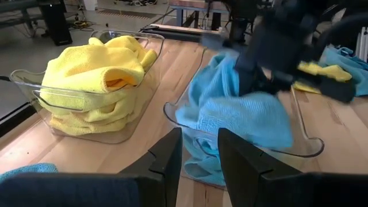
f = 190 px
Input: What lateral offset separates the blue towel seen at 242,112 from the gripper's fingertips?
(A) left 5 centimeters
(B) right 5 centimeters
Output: B
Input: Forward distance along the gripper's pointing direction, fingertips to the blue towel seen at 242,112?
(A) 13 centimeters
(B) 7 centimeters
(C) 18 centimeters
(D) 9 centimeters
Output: D
